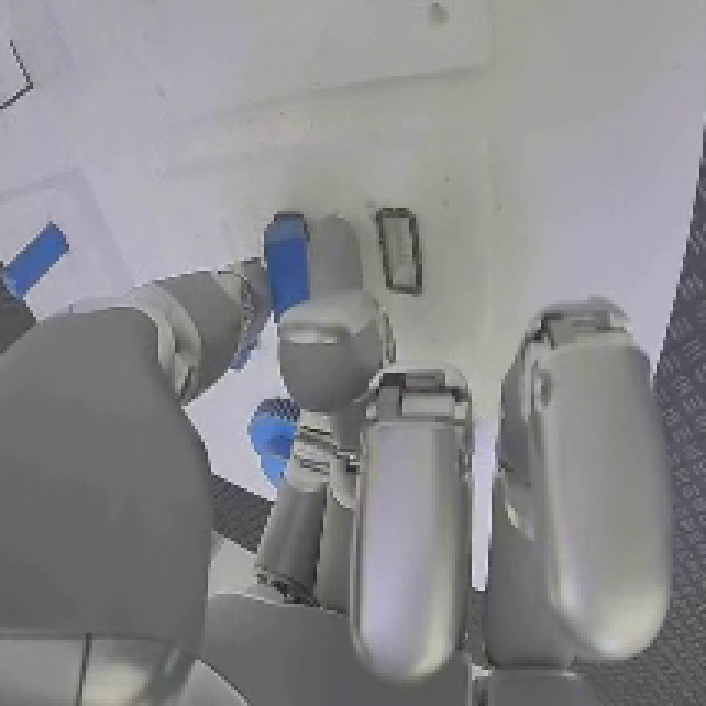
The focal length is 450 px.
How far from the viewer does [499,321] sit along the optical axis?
13.9cm

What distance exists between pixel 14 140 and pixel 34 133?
0.088 ft

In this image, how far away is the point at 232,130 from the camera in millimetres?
133

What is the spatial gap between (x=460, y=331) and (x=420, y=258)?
0.078 ft

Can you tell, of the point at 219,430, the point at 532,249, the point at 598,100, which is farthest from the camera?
the point at 219,430

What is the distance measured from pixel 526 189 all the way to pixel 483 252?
1.9 centimetres

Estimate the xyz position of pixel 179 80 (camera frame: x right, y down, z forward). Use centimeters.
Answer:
(-5.2, -7.0, 12.3)

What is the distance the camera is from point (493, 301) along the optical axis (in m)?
0.13

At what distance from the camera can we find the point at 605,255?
0.11 metres

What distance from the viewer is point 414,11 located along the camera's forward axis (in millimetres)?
91

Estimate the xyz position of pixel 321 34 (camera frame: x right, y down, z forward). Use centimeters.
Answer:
(-0.5, -6.3, 10.1)

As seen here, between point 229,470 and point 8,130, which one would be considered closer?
point 8,130

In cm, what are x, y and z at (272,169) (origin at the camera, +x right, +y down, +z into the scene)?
(-2.4, -4.6, 13.5)

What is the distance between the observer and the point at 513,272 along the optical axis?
0.416 feet

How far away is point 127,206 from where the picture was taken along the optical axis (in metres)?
0.18

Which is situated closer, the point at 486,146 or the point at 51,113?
the point at 486,146

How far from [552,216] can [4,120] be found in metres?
0.26

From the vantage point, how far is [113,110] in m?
0.15

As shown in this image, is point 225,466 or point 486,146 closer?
point 486,146

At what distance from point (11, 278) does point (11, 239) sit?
0.08 meters

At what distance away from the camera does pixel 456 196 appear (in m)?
0.12

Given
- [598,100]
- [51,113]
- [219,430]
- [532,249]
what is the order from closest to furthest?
1. [598,100]
2. [532,249]
3. [51,113]
4. [219,430]
